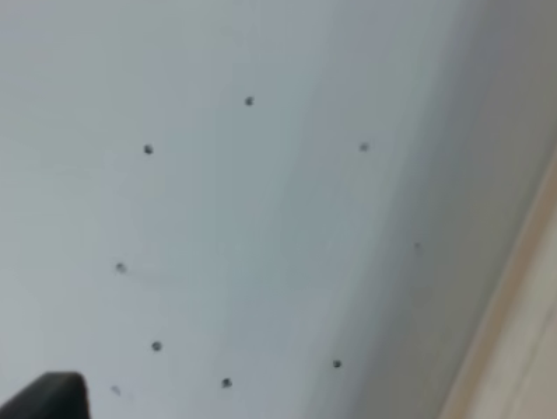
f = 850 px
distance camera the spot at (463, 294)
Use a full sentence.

From the viewpoint of this photo, the spot at (463, 294) is 9.3 in away.

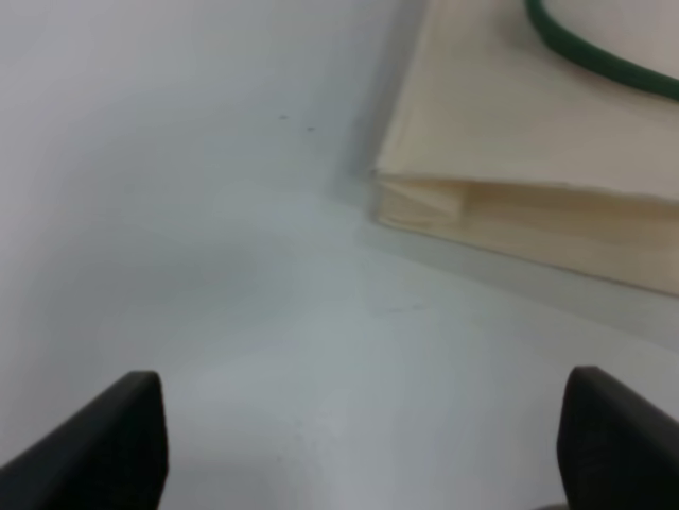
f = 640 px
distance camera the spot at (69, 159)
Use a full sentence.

From the viewpoint of this photo, the spot at (69, 159) is 18.4 in away.

